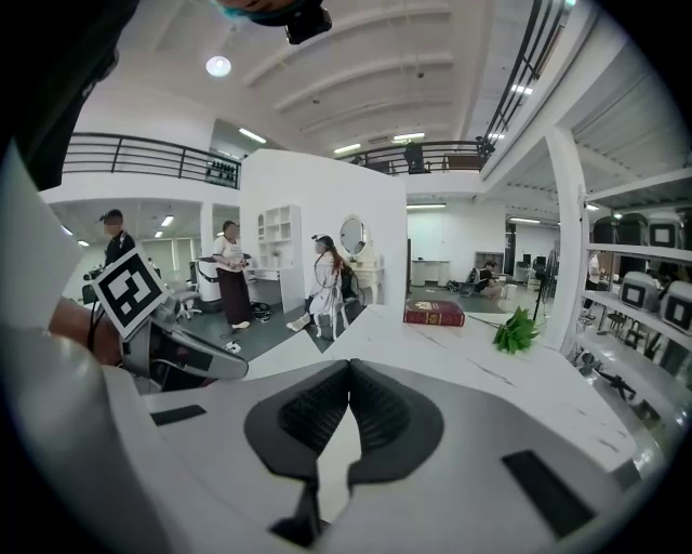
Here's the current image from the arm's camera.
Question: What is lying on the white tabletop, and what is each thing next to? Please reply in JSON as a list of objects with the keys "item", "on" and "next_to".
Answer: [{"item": "dark red book", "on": "white tabletop", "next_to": "green leafy item"}, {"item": "green leafy item", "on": "white tabletop", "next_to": "dark red book"}]

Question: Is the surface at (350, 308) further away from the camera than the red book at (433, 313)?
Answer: Yes

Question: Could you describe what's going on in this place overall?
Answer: A gripper with dark ridged jaws is held over a white, marble-patterned surface with a few items on it, inside a bright, high-ceilinged space with an upper level behind railings. Several people are in the background, including one standing in a long dark skirt and another seated near a vanity with a mirror. Metal shelves stand along the right side.

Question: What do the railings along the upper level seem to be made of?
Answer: Dark painted metal

